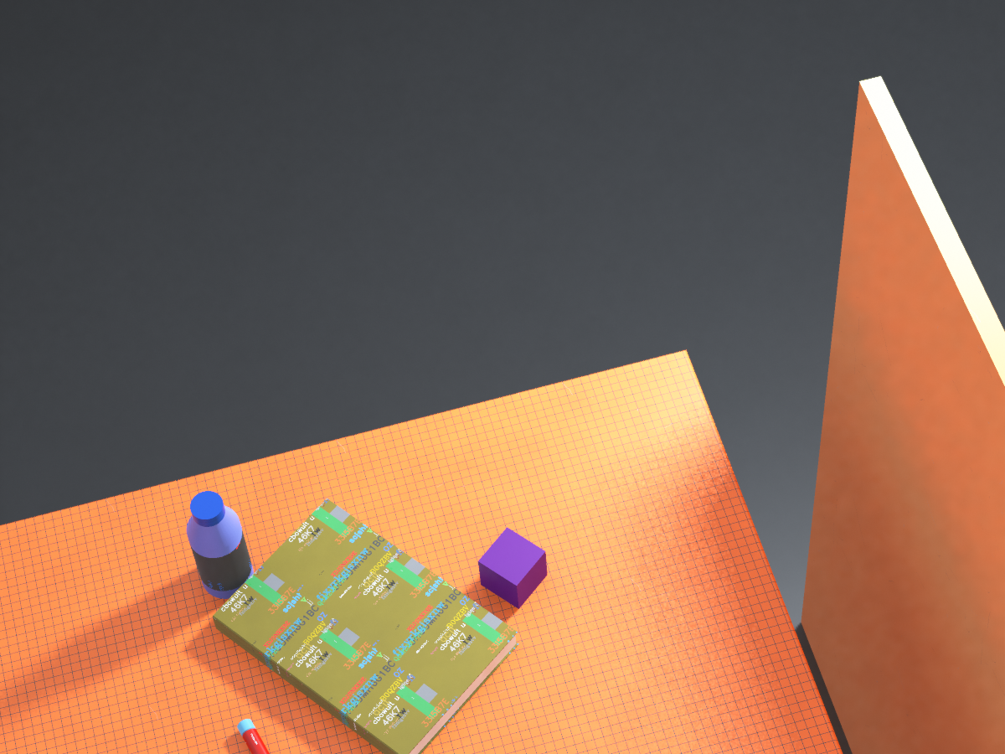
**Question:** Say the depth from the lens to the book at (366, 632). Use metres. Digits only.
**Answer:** 2.18

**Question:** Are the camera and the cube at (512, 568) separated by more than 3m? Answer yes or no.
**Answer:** no

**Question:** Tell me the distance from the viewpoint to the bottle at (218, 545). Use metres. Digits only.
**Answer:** 2.16

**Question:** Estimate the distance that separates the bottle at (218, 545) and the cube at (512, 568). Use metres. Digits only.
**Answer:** 0.27

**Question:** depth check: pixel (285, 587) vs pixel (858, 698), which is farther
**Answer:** pixel (858, 698)

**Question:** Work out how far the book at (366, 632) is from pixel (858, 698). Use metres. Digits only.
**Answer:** 0.79

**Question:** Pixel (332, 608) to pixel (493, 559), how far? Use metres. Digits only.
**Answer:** 0.15

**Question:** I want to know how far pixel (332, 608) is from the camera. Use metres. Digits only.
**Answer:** 2.20

